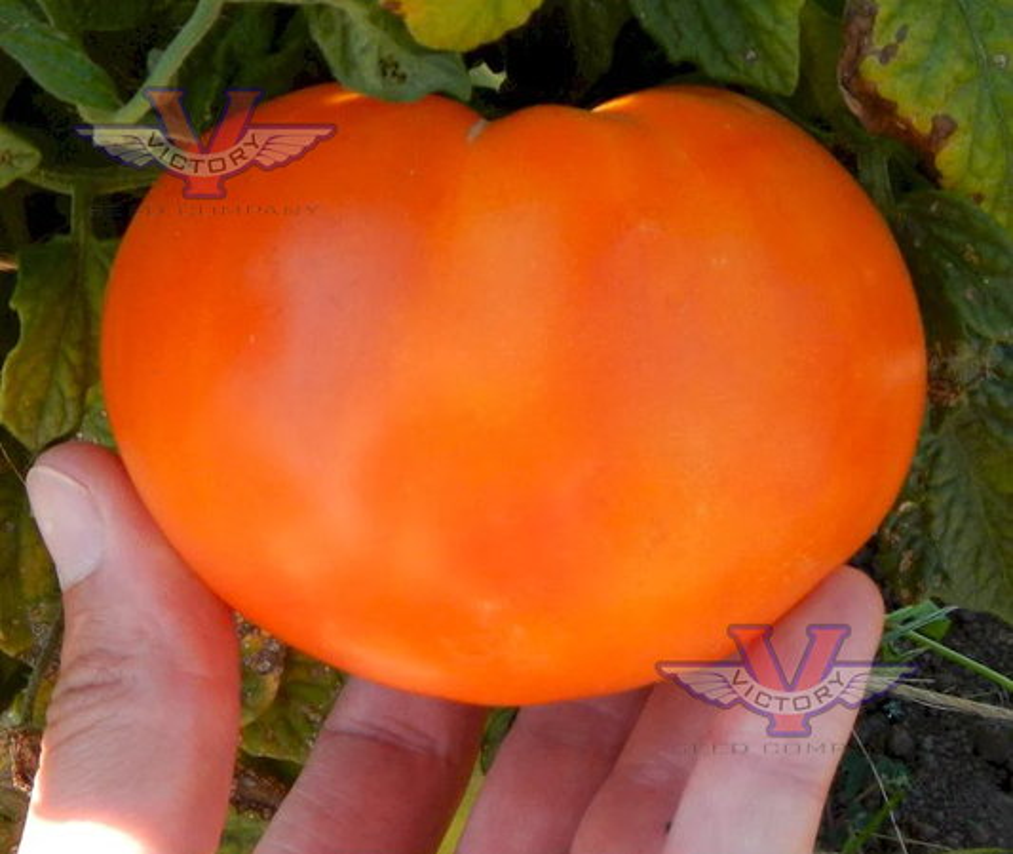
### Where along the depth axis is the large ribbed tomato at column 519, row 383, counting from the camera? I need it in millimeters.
The depth is 268 mm.

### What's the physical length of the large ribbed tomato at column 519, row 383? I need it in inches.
Probably 4.1 in.

